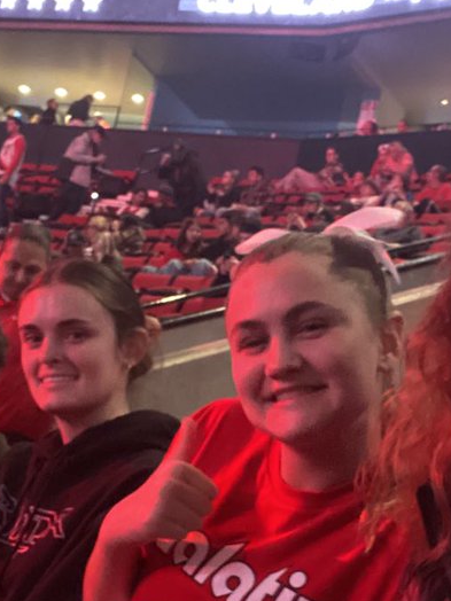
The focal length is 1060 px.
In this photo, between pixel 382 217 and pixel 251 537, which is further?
pixel 382 217

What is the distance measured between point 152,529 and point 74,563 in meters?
0.38

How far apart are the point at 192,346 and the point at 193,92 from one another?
15.5 meters

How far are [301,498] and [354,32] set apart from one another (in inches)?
672

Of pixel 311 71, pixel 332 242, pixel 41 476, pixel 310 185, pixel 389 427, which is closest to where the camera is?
pixel 389 427

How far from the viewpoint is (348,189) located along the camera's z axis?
1357 cm

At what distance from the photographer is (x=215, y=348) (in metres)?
5.82

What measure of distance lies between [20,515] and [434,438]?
97cm

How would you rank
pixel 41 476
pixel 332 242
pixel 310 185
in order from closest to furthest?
1. pixel 332 242
2. pixel 41 476
3. pixel 310 185

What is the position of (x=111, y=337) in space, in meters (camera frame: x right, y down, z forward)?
(-0.22, 0.07, 2.08)

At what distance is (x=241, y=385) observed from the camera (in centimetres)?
155

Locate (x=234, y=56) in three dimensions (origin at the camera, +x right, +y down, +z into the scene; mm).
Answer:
(171, -4330, 19549)

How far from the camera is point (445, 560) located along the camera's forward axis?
1.13 m

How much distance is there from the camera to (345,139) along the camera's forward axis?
1590cm

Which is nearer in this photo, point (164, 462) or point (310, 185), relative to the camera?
point (164, 462)

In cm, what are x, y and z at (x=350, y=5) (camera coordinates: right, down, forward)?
(201, -471, 1757)

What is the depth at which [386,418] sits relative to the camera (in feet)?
4.89

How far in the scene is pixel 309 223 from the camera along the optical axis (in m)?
10.6

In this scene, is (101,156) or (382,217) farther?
(101,156)

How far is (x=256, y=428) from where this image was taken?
5.40 ft

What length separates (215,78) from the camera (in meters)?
20.3

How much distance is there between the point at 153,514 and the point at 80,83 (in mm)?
20584

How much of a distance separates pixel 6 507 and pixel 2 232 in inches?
404
